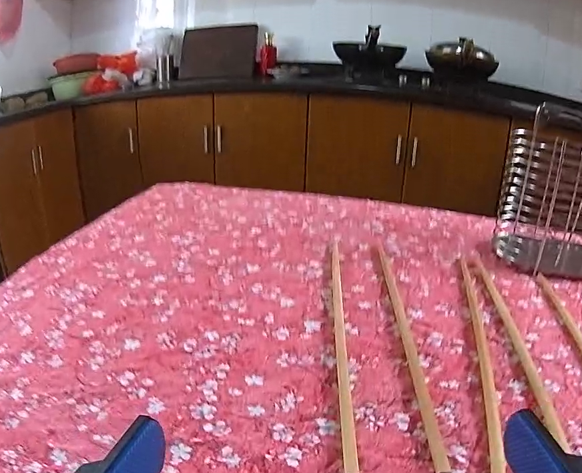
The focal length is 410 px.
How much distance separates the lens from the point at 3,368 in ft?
0.713

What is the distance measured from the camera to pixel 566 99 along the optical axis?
5.440ft

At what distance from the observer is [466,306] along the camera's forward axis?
298 millimetres

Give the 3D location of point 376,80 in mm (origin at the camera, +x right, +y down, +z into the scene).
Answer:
(327, -643, 1572)

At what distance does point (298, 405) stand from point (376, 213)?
326 mm

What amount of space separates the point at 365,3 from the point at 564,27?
1.004 m

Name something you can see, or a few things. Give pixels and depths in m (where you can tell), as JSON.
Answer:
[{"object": "red flowered tablecloth", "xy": [137, 346], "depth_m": 0.248}, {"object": "dark counter", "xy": [271, 83], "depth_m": 1.484}, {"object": "wire utensil holder", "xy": [564, 204]}]

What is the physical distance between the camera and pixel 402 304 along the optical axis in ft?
0.982

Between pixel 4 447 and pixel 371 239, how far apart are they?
36.7 centimetres

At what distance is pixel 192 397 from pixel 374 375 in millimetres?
105

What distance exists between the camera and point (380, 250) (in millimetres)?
385

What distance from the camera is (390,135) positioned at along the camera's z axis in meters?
1.444

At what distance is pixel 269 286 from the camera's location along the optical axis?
0.321 m

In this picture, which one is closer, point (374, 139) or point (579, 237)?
point (579, 237)

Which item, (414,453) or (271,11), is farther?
(271,11)

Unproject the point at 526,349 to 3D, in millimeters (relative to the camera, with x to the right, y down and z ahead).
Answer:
(157, 72, 237)

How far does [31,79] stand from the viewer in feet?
6.409

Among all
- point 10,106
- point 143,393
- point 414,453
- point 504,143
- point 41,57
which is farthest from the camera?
point 41,57
